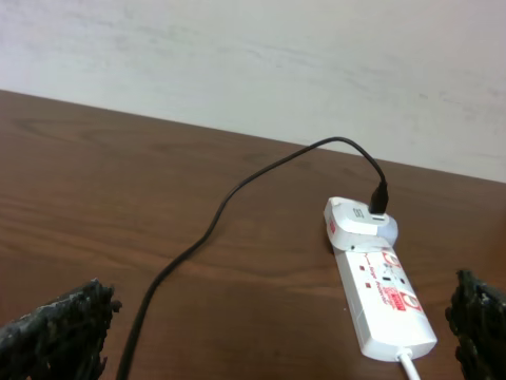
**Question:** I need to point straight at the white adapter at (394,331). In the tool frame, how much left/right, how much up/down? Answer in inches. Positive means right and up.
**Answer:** (3.8, -5.7)

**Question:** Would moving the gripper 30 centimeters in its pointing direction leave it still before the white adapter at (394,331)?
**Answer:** No

